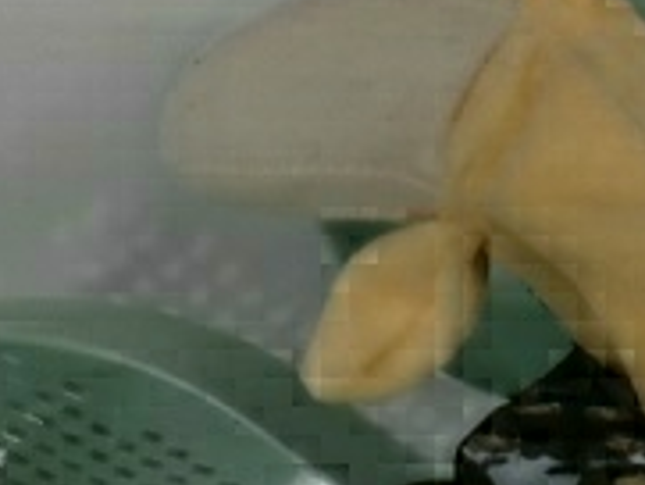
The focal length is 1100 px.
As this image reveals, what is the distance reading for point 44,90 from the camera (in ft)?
1.136

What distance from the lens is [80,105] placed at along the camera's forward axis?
34.3 cm

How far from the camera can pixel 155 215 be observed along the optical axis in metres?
0.338

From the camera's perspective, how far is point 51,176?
0.345 m

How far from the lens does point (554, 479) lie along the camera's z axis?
0.114 meters

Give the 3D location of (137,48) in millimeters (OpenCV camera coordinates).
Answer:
(-55, -59, 340)

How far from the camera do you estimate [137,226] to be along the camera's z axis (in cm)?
33.9

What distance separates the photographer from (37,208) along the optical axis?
0.346 metres

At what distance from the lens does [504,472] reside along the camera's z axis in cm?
11.8

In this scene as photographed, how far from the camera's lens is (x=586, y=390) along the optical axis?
14.1 centimetres
